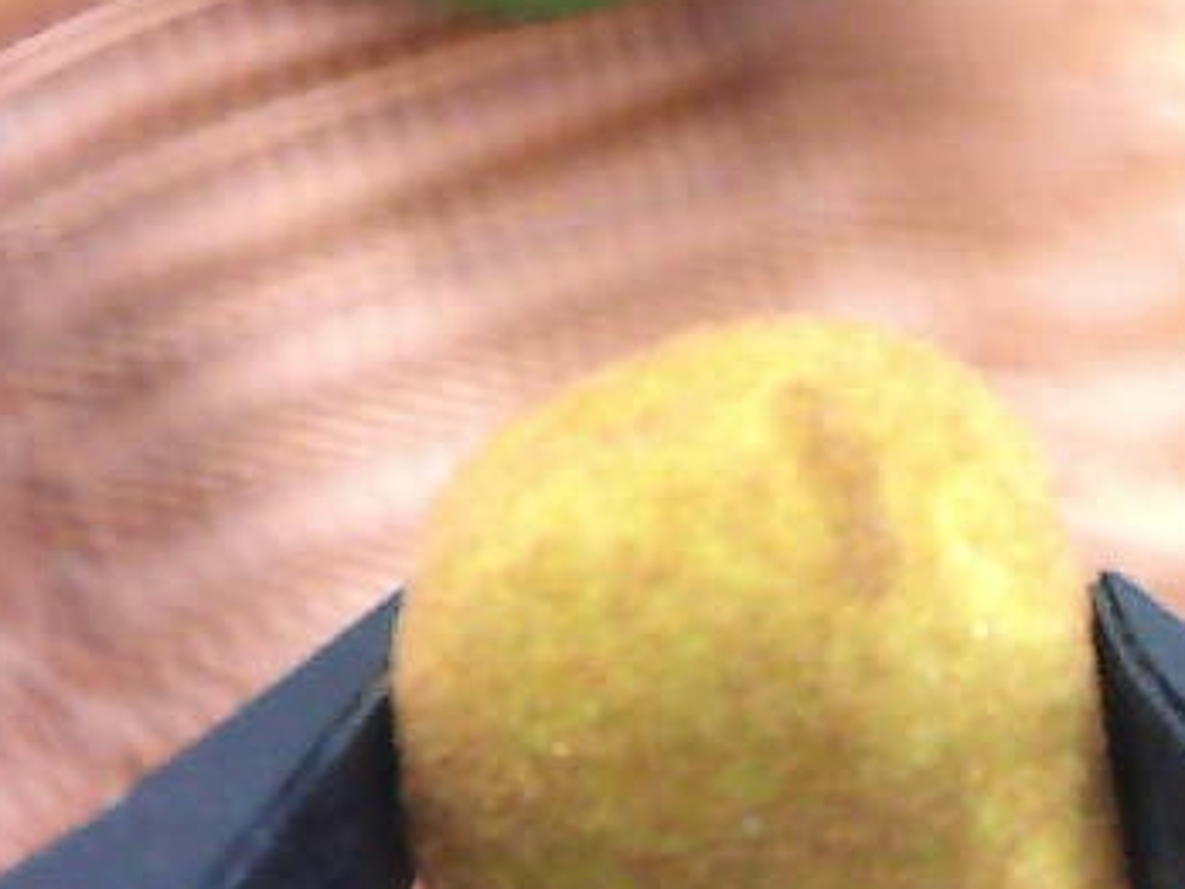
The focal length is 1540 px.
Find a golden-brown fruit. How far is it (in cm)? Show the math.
Pixel: (754, 744)
Opposite edges: (405, 764), (1094, 672)
Span in the image = √((1094 − 405)² + (764 − 672)²) = 695 px
Actual span ≈ 4.5 cm
Distance = focal length × actual span ÷ span in the image = 1540 × 4.5 ÷ 695 = 10.0 cm
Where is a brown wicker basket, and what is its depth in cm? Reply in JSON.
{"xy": [117, 250], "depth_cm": 21.3}
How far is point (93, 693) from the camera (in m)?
0.209
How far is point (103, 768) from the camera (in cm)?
20.8
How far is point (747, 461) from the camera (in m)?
0.099
